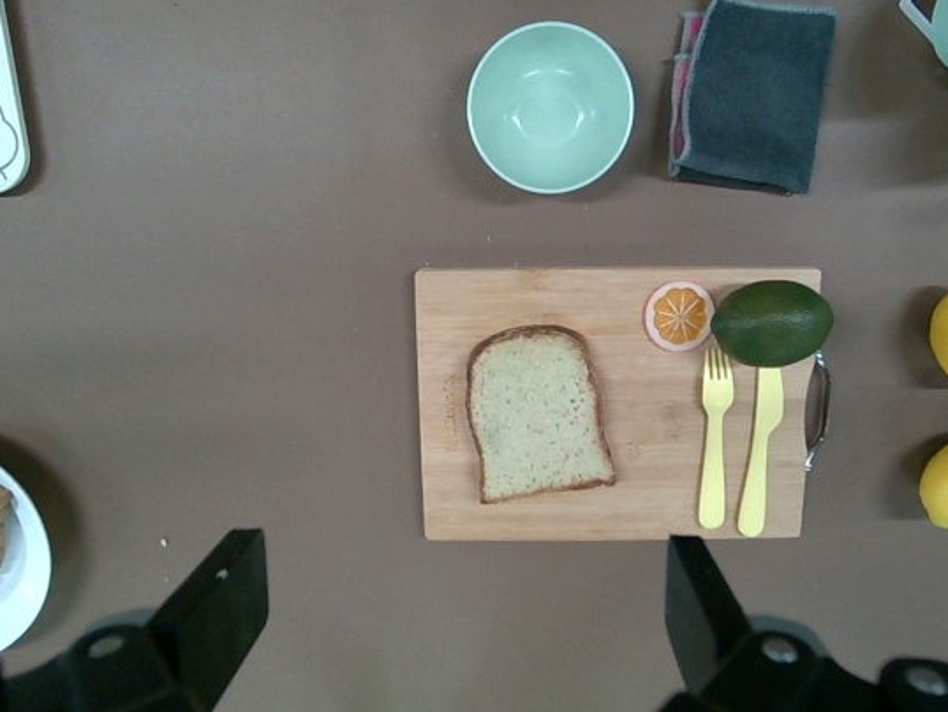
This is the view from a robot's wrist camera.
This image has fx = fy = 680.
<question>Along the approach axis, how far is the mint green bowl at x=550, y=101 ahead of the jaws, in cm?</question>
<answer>38.5 cm forward.</answer>
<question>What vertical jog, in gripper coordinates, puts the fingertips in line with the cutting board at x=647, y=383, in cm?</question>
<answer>Move the gripper 5.4 cm down.</answer>
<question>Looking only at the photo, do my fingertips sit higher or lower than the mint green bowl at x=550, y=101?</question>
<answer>In the photo, the fingertips appear lower than the mint green bowl at x=550, y=101.</answer>
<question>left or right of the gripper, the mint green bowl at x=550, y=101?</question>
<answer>It's right for the mint green bowl at x=550, y=101.</answer>
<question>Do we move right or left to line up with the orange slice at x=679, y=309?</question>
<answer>From what I can see, right.</answer>
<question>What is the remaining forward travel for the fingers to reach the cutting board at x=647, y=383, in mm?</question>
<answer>398 mm or so.</answer>
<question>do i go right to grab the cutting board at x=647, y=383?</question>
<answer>yes</answer>
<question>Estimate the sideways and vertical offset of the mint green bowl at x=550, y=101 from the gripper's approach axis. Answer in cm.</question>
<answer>Go 4.0 cm right and 17.2 cm up.</answer>
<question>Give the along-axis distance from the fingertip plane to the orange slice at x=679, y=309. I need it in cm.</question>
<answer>Approximately 38.8 cm.</answer>
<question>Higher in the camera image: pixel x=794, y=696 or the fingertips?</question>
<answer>In the camera image, the fingertips appear higher than pixel x=794, y=696.</answer>
